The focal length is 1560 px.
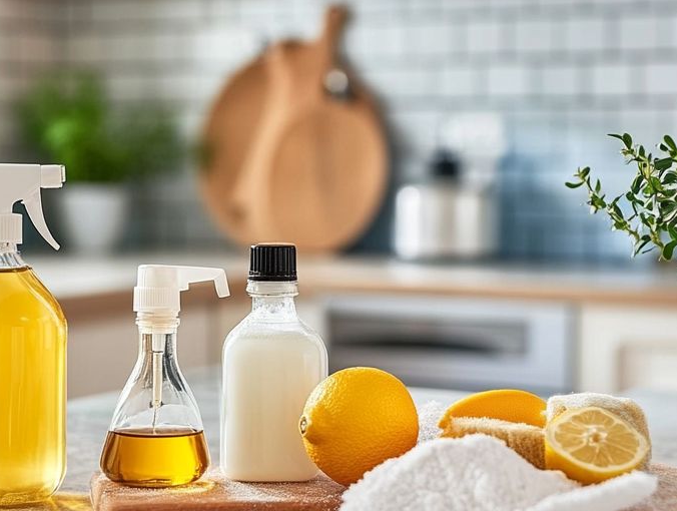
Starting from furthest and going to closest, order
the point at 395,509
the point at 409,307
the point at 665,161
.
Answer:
the point at 409,307
the point at 665,161
the point at 395,509

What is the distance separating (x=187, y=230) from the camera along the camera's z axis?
167 inches

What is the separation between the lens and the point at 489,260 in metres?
3.81

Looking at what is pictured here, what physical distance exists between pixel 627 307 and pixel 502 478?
212 cm

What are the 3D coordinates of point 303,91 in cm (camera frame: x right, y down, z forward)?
(-9, -42, 397)

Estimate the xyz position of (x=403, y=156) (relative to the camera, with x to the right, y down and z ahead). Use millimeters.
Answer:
(164, -252, 3985)

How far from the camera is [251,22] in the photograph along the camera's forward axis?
4.12 m

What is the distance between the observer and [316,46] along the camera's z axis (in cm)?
398

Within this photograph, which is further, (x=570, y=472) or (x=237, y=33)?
(x=237, y=33)

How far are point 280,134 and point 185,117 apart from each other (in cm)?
40

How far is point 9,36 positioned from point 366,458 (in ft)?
10.6

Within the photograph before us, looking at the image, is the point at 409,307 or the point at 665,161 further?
the point at 409,307

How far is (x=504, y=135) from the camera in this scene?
386 centimetres

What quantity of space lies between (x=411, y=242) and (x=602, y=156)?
51cm

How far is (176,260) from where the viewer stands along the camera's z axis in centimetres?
384

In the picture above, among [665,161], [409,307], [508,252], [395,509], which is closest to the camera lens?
[395,509]

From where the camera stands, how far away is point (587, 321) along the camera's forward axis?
3.16 metres

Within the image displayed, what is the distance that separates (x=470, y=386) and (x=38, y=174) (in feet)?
7.03

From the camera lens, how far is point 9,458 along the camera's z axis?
1.18 metres

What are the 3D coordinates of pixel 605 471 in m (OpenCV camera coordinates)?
(0.19, 0.15, 1.11)

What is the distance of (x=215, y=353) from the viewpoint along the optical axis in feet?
11.1

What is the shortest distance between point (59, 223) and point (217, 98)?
560mm

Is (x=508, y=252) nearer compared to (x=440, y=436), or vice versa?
(x=440, y=436)
